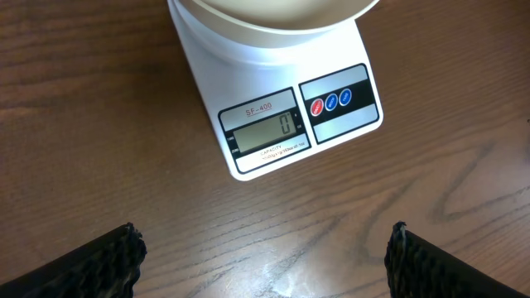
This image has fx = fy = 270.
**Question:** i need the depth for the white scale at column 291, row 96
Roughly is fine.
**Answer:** 23 cm.

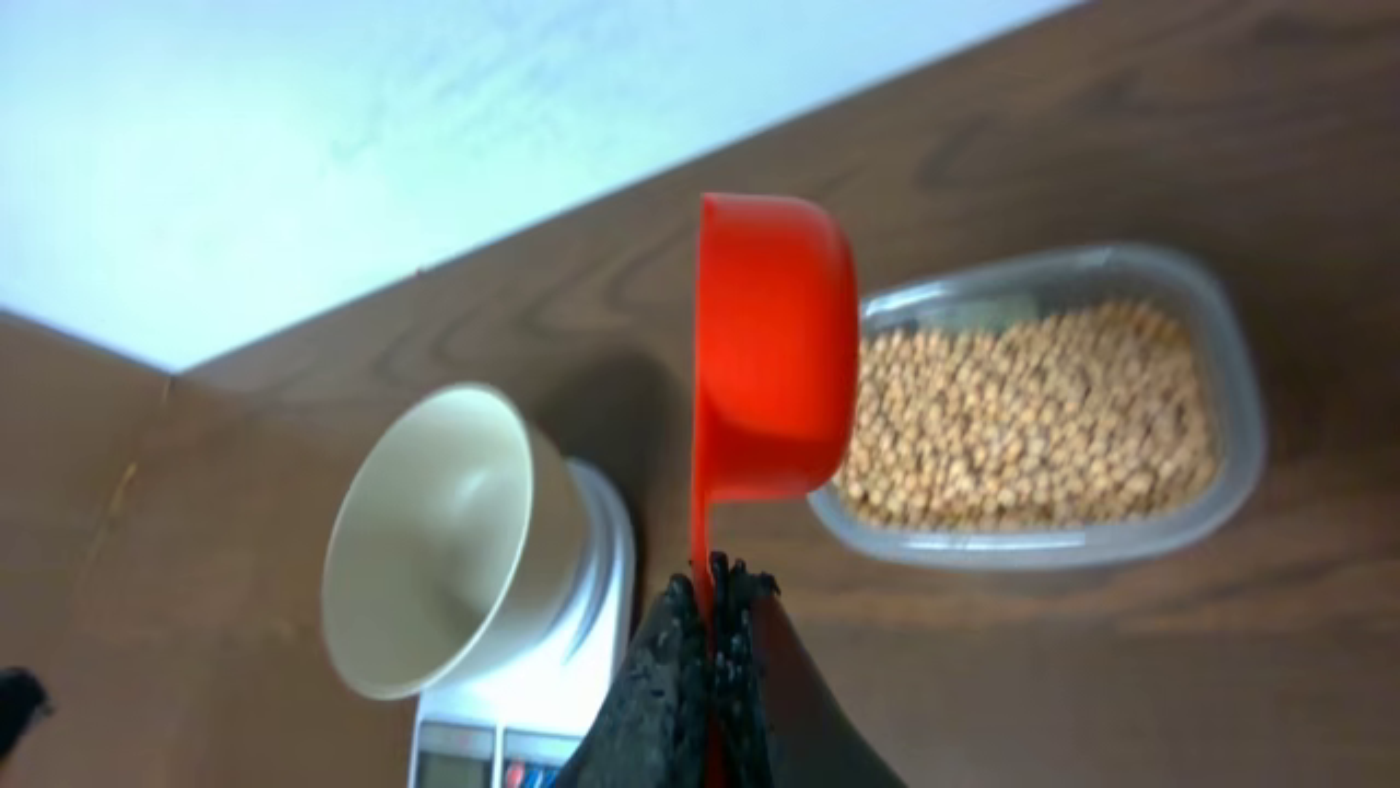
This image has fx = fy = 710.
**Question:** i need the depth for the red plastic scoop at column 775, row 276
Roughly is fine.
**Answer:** 10 cm.

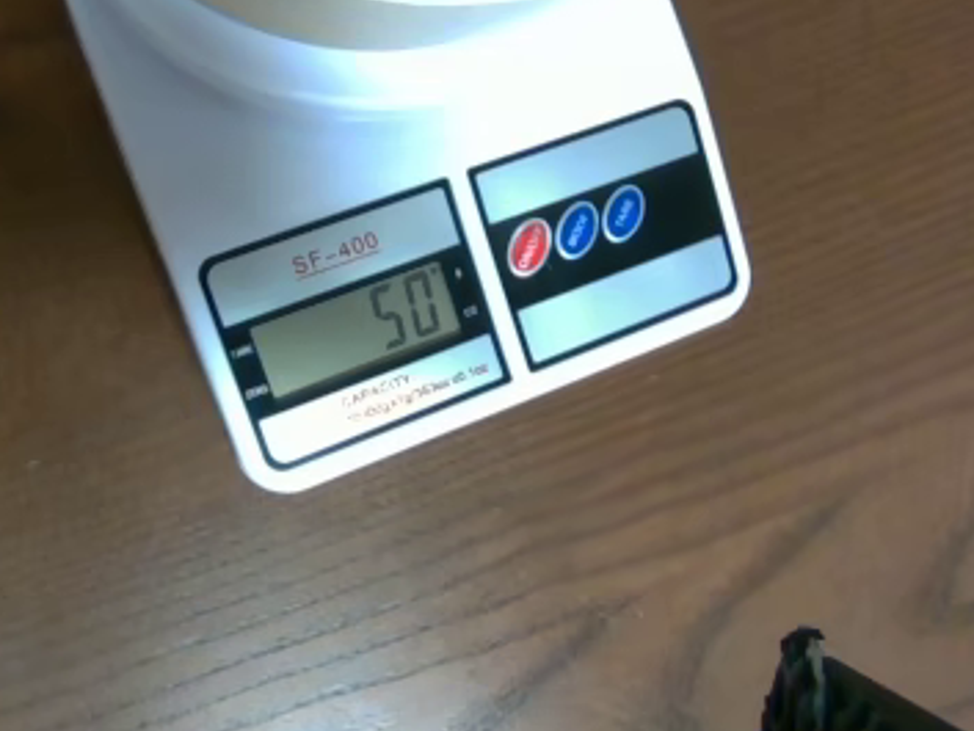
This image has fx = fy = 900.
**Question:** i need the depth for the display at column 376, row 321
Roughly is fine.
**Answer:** 23 cm.

